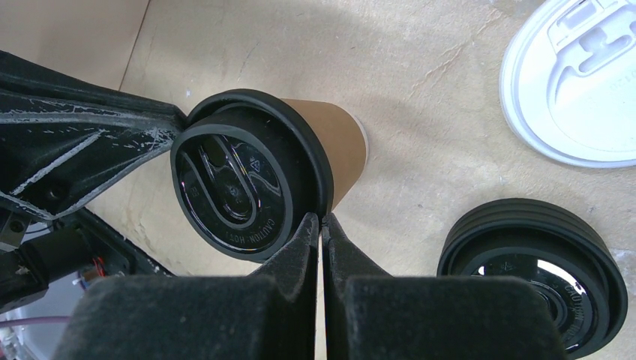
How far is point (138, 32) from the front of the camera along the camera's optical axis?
0.302 meters

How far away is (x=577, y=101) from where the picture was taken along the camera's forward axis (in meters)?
0.149

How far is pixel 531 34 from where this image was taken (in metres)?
0.152

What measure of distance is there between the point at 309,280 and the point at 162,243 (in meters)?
0.371

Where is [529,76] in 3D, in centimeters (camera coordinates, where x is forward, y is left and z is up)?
(15.2, -9.7, 5.1)

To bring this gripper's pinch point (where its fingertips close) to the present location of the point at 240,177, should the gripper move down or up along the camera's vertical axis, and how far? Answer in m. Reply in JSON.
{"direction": "up", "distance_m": 0.019}

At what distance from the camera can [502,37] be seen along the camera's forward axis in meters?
0.173

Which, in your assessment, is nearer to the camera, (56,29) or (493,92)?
(493,92)

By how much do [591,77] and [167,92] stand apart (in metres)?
0.316

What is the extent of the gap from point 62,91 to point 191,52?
0.158 metres

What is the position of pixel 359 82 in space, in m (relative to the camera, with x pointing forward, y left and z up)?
(0.217, -0.024, 0.068)

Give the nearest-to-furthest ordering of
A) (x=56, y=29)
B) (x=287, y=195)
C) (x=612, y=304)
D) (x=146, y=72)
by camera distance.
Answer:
(x=287, y=195) → (x=612, y=304) → (x=56, y=29) → (x=146, y=72)

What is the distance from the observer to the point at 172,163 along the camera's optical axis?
15.2 cm

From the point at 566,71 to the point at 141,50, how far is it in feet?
1.100

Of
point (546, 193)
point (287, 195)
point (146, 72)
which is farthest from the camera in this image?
point (146, 72)

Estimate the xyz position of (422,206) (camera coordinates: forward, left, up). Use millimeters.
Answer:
(222, -67, -14)

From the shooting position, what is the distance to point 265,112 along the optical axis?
0.140 metres

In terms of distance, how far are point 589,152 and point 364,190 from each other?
131 millimetres

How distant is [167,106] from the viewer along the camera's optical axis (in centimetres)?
16.0

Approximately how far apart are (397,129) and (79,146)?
176 mm

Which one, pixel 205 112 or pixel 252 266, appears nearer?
pixel 205 112

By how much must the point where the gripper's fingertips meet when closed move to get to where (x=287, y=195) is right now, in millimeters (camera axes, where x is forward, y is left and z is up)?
(-18, 13, 11)

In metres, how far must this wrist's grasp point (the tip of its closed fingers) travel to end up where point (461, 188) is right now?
0.106

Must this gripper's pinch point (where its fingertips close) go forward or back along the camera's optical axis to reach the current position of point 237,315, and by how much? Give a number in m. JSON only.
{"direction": "back", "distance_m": 0.118}

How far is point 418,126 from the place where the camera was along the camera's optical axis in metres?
0.208

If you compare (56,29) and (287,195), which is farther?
(56,29)

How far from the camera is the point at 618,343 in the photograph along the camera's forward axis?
0.190 meters
